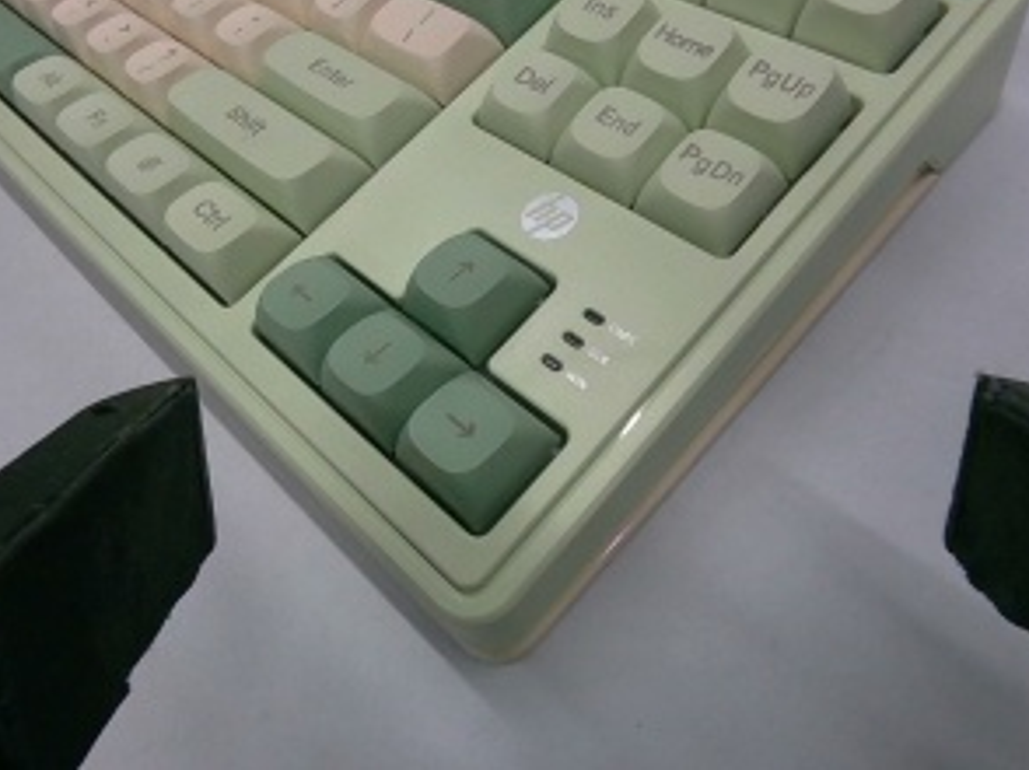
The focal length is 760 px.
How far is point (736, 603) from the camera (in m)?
0.116
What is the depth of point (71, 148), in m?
0.161
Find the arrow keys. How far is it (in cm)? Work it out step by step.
Position in the image: (414, 351)
Opposite edges: (346, 413), (421, 335)
Apparent span = √((421 - 346)² + (413 - 335)²) = 108 px
True span ≈ 1.6 cm
Distance = focal length × true span / apparent span = 760 × 1.6 / 108 = 11.3 cm
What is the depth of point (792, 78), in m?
0.123
